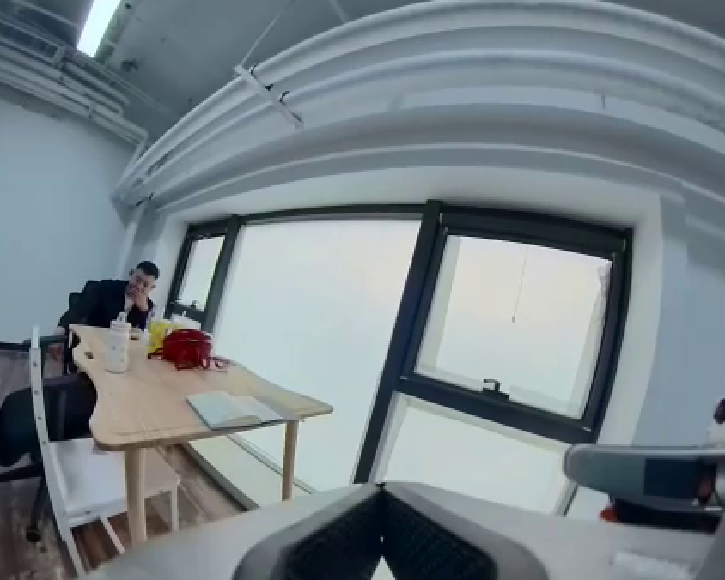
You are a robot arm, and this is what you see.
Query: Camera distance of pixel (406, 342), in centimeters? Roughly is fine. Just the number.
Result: 113
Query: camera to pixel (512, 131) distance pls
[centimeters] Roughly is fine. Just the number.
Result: 92
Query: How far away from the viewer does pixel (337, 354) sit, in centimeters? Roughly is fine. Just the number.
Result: 139
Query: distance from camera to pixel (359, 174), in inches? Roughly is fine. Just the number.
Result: 48
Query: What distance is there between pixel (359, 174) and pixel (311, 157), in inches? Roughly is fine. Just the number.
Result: 15
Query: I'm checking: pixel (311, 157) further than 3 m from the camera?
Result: No.
